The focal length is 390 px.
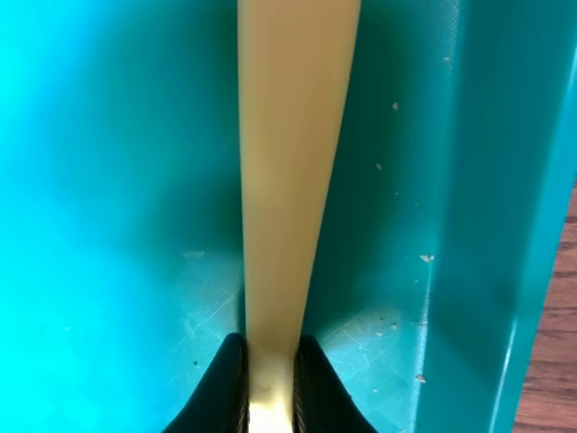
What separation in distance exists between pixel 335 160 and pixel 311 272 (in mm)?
27

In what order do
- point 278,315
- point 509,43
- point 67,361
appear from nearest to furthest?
point 509,43, point 278,315, point 67,361

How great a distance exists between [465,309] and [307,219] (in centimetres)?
4.0

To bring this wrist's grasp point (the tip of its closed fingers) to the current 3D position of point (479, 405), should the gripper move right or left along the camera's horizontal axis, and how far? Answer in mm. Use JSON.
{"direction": "right", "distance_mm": 47}

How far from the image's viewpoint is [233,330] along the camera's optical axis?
0.329ft

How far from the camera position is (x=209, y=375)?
72 millimetres

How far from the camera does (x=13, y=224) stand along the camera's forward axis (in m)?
0.095

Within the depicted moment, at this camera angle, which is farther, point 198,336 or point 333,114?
point 198,336

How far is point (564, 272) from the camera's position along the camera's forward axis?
0.090m

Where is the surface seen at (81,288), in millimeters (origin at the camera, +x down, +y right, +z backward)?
(19, -55, -100)

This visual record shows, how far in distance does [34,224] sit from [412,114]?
92mm

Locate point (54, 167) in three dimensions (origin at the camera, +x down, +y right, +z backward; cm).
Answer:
(-1.1, -5.4, -8.8)

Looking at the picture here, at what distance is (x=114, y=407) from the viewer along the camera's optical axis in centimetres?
11.6

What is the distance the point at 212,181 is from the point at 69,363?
0.075 meters

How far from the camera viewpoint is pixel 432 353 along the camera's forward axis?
0.095 metres

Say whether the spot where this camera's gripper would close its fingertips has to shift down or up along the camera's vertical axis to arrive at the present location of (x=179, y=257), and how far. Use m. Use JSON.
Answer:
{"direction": "up", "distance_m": 0.024}

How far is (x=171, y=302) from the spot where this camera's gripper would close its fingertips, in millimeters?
29

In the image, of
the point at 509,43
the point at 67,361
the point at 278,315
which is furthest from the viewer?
the point at 67,361

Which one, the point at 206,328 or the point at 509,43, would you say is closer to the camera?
the point at 509,43

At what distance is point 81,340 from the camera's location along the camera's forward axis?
107 millimetres

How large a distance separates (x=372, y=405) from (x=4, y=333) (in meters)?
0.107

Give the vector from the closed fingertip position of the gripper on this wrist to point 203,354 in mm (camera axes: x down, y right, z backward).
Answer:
(3, -18, -9)

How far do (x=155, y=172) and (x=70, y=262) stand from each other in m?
0.036

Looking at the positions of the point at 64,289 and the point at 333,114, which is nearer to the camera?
the point at 333,114

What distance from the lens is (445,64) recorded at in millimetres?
71

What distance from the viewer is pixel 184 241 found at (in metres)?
0.092

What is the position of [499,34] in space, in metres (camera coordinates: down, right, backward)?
(-0.030, 0.035, -0.065)
